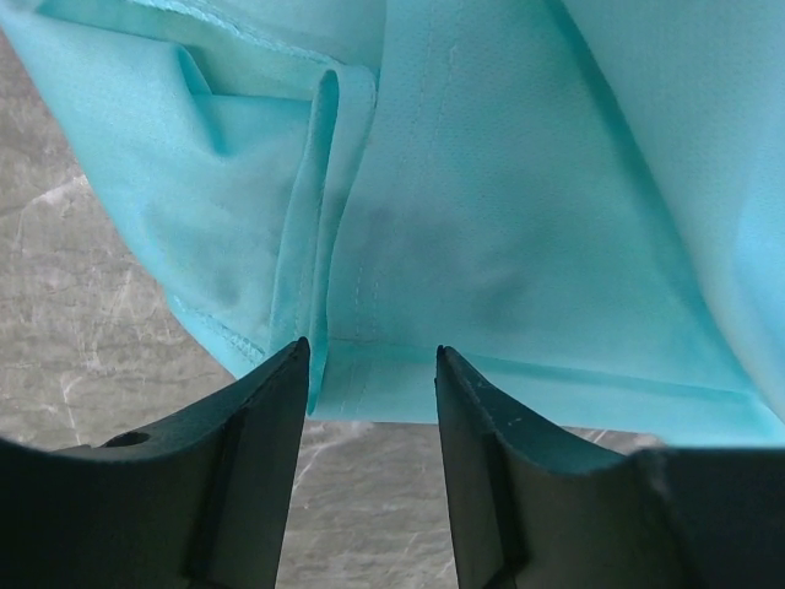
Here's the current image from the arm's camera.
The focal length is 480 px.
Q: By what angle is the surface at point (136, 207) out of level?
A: 11 degrees.
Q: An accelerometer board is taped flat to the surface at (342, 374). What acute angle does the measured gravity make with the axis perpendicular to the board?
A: 17 degrees.
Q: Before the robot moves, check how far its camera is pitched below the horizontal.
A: 59 degrees.
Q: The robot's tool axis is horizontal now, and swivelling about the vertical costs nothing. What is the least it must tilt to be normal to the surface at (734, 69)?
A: 66 degrees.
